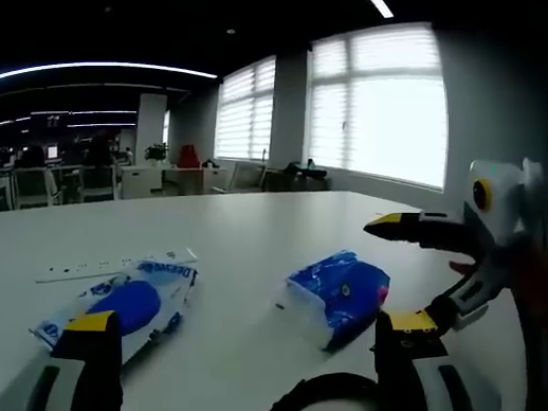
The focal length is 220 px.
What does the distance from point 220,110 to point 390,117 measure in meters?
3.480

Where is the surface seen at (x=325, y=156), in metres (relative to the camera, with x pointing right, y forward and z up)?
(0.605, 2.547, 0.573)

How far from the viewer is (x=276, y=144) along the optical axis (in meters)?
3.077

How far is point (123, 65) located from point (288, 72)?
2859 mm

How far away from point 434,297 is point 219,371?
35.8 centimetres

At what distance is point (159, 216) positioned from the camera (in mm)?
619

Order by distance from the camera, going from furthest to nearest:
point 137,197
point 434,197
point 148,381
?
point 137,197 > point 434,197 > point 148,381

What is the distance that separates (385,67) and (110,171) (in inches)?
123.99

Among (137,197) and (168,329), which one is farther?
(137,197)

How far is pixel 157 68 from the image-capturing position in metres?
3.088

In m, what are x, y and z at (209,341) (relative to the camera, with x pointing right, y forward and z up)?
(-0.064, 0.198, -0.143)

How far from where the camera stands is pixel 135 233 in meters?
0.459

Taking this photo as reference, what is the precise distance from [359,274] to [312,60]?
3.007 m

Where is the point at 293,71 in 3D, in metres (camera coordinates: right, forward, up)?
(0.306, 2.680, 1.826)

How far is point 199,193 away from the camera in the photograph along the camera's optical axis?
3.230m

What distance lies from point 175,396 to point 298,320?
0.544 ft

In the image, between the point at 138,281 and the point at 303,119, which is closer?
the point at 138,281

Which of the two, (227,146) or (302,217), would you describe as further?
(227,146)

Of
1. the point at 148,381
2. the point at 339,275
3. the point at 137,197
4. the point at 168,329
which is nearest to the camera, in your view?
the point at 148,381

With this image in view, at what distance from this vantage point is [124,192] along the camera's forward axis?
2447 mm

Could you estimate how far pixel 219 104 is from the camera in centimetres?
425.7

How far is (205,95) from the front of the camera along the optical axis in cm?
463.3

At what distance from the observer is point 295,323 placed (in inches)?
9.64
